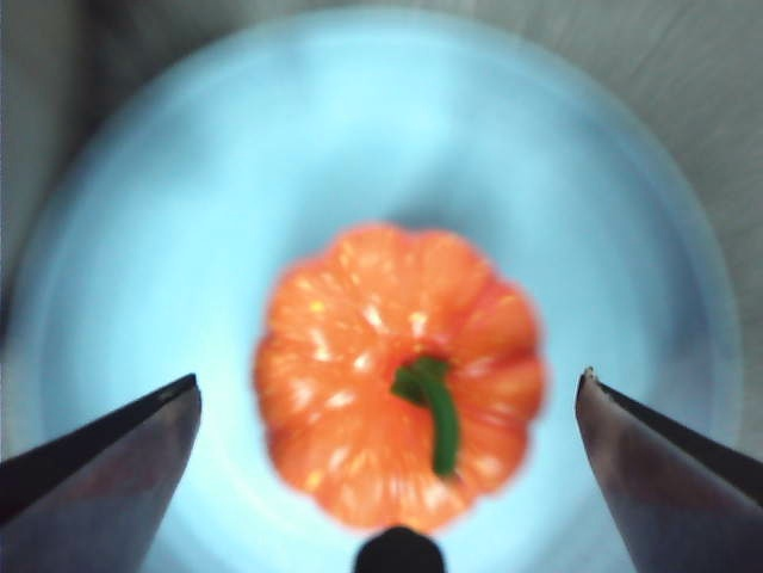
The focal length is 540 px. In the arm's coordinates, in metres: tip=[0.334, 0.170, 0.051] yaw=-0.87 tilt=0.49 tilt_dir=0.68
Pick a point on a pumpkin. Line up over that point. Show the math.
Pumpkin: at (399, 371)
Where the gripper would land: (390, 389)
Error right in the image ≈ 0.002 m
Error up in the image ≈ 0.005 m
Image right, in the arm's axes = (cos(yaw), sin(yaw)) = (cos(-0.87), sin(-0.87)) = (0.645, -0.764)
Image up, in the arm's axes = (-sin(yaw), cos(yaw)) = (0.764, 0.645)
Move = error right * image right + error up * image up = 0.002 * (0.645, -0.764) + 0.005 * (0.764, 0.645) = (0.005, 0.002) m
New position = tip + move = (0.334, 0.170) + (0.005, 0.002) = (0.339, 0.172) m
Distance to move = sqrt(0.005^2 + 0.002^2) = 0.005 m
Lined up before moving (within 0.02 m)? 0.005 < 0.02, so yes
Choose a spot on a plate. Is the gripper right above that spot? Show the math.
Plate: at (180, 239)
Where the gripper would land: (390, 389)
Error right in the image ≈ -0.068 m
Error up in the image ≈ 0.044 m
Image right, in the arm's axes = (cos(yaw), sin(yaw)) = (cos(-0.87), sin(-0.87)) = (0.645, -0.764)
Image up, in the arm's axes = (-sin(yaw), cos(yaw)) = (0.764, 0.645)
Move = error right * image right + error up * image up = -0.068 * (0.645, -0.764) + 0.044 * (0.764, 0.645) = (-0.010, 0.080) m
New position = tip + move = (0.334, 0.170) + (-0.010, 0.080) = (0.324, 0.250) m
Distance to move = sqrt((-0.010)^2 + 0.080^2) = 0.081 m
Lined up (within 0.02 m)? 0.081 >= 0.02, so no
